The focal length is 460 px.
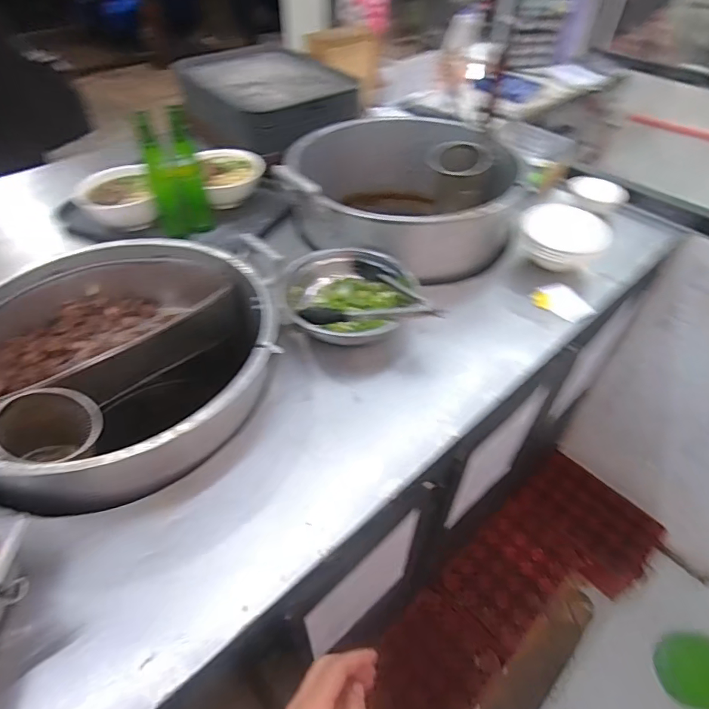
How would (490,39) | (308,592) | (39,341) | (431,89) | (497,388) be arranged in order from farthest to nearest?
(490,39) → (431,89) → (39,341) → (497,388) → (308,592)

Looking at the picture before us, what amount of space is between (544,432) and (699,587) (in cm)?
62.9

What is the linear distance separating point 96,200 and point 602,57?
2.03 metres

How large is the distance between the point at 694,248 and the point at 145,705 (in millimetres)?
1244

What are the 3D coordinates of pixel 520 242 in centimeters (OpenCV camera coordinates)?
(33.7, -22.7, 94.0)

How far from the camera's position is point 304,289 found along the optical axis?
81.5 cm

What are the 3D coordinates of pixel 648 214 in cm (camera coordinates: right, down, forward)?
(68.9, -32.8, 108.6)

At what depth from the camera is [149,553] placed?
0.53m

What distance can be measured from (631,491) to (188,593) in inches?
57.36

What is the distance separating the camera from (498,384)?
2.335 feet

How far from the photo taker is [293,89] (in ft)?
3.97

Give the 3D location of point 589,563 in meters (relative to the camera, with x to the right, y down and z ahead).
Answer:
(0.720, 0.641, 1.421)

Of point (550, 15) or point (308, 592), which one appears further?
point (550, 15)

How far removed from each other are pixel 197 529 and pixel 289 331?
0.35m

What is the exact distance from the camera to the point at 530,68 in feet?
6.11

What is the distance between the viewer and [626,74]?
74.97 inches

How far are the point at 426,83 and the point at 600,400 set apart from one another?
109.1cm

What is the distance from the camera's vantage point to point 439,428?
647 mm

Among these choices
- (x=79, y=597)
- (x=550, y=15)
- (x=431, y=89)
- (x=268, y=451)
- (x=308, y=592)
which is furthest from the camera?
(x=550, y=15)

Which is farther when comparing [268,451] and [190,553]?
[268,451]

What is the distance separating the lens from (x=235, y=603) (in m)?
0.49

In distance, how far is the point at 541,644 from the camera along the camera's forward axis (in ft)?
4.23

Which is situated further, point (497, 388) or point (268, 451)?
point (497, 388)
